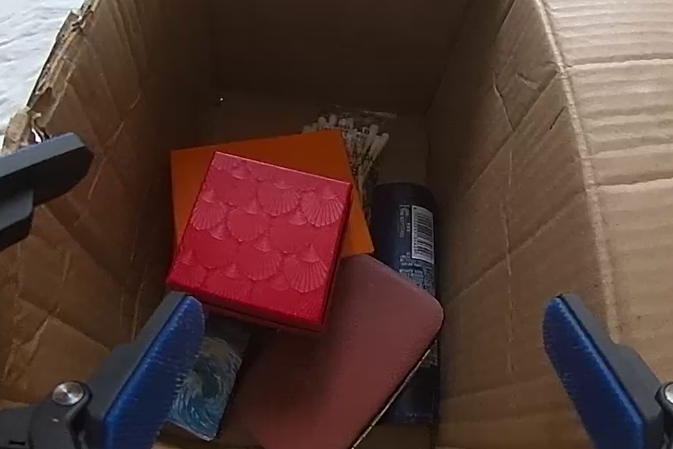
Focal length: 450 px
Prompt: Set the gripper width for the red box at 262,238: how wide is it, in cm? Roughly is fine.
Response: It measures about 6 centimeters.

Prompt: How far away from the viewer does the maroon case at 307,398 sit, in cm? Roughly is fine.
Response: 18 centimeters from the camera.

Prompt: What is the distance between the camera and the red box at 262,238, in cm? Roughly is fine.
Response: Depth: 18 centimeters.

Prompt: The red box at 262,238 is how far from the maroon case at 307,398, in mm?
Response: 75 millimeters or so.

